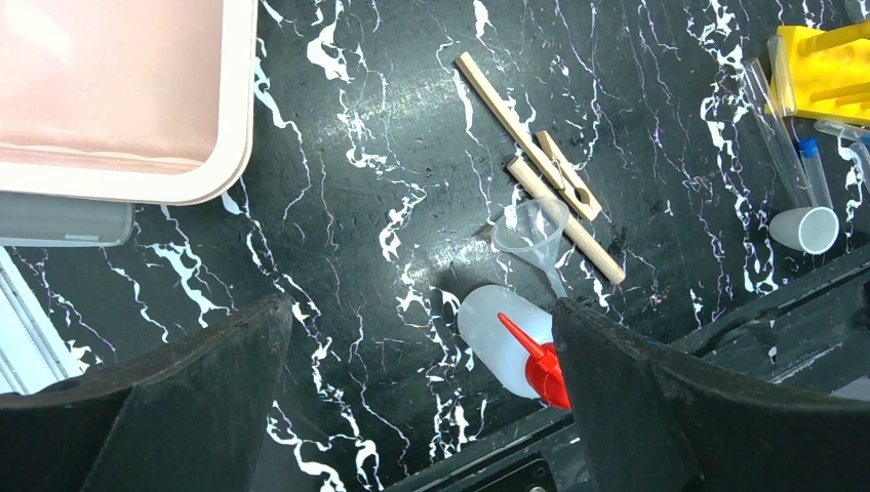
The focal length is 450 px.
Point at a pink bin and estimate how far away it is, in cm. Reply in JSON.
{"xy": [128, 71], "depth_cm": 30.1}
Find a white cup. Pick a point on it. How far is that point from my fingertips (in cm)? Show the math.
Where the fingertips would meet: at (419, 303), depth: about 14.9 cm
White cup: at (804, 228), depth: about 41.0 cm
Forward = object depth - fingertip depth = 41.0 - 14.9 = 26.1 cm
Right of the fingertips: about 35.6 cm
Down from the fingertips: about -3.9 cm
Straight-line distance = sqrt(forward^2 + right^2 + down^2) = sqrt(26.1^2 + 35.6^2 + (-3.9)^2) = 44.3 cm
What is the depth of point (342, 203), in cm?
34.9
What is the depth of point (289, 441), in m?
0.370
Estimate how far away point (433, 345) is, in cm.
38.5
